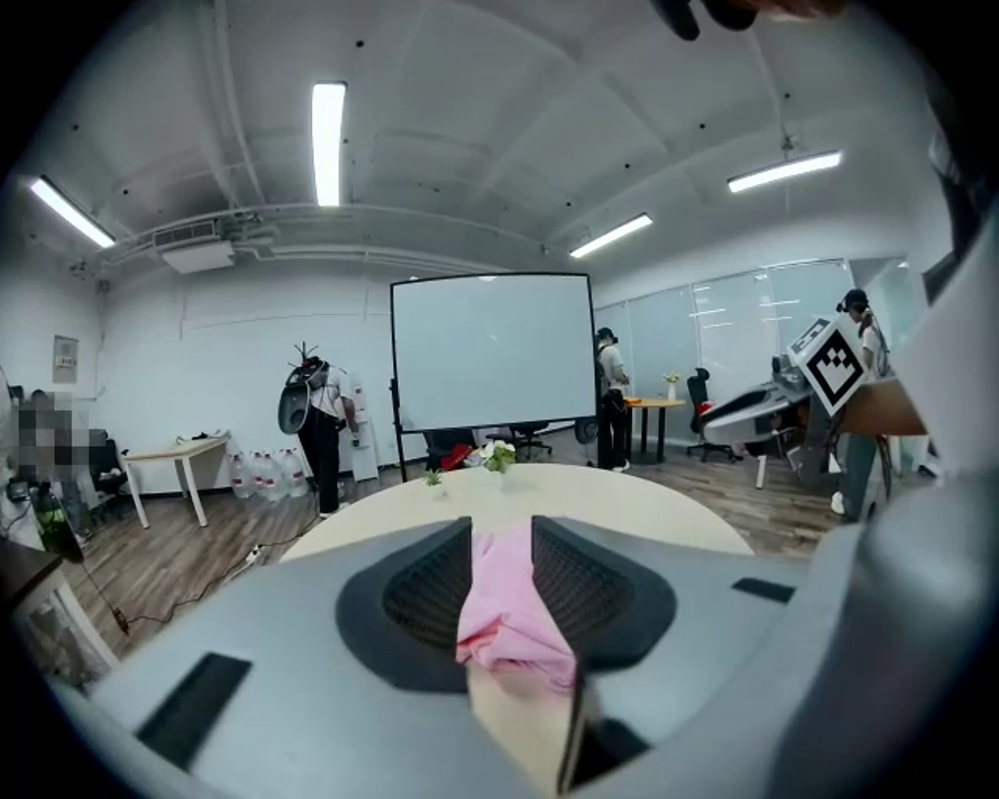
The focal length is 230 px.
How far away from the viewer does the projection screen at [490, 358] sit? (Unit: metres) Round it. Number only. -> 1.31
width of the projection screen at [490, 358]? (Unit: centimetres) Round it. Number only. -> 117
